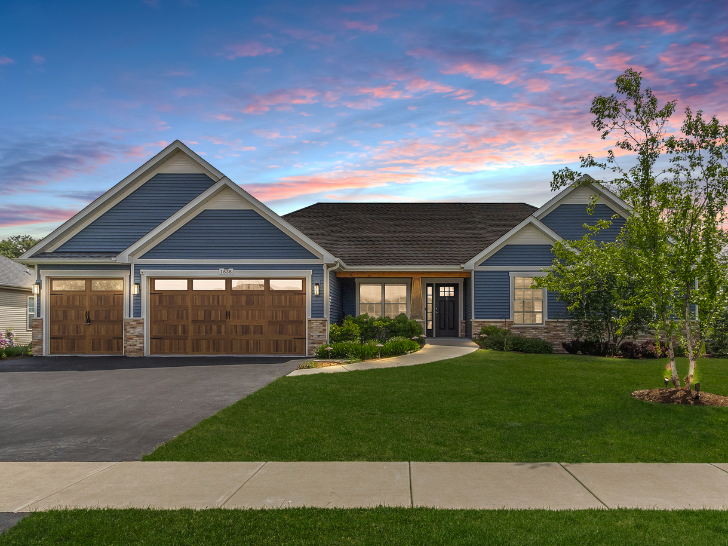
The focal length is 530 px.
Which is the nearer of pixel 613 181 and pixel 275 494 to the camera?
pixel 275 494

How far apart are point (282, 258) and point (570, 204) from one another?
12752 mm

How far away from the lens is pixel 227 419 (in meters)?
9.00

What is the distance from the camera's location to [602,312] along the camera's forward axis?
19.2 m

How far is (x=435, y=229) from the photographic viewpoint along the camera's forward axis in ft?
86.5

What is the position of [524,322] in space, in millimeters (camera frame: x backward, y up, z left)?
(-21587, -2100, -6754)

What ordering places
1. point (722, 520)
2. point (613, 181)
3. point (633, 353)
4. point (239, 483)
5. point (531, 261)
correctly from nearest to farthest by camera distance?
point (722, 520), point (239, 483), point (613, 181), point (633, 353), point (531, 261)

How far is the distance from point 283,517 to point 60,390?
33.3 feet

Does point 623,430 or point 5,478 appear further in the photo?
point 623,430

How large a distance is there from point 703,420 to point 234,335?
48.2 feet

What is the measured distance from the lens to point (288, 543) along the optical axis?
169 inches

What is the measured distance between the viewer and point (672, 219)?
1006cm

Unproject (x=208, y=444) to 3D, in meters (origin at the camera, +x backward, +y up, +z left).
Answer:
(-7.48, -2.36, 2.13)

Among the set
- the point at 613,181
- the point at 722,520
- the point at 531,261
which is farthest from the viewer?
the point at 531,261

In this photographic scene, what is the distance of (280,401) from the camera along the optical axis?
10439 mm

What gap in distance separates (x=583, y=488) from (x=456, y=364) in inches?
386

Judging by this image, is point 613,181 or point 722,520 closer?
point 722,520

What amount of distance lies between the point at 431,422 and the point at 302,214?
21.3 meters

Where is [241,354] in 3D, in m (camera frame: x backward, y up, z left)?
(-18.95, -2.86, 4.25)

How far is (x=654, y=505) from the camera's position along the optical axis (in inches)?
194

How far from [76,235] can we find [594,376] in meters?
19.0

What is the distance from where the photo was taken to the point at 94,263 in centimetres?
1998

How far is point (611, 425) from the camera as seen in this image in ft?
26.9
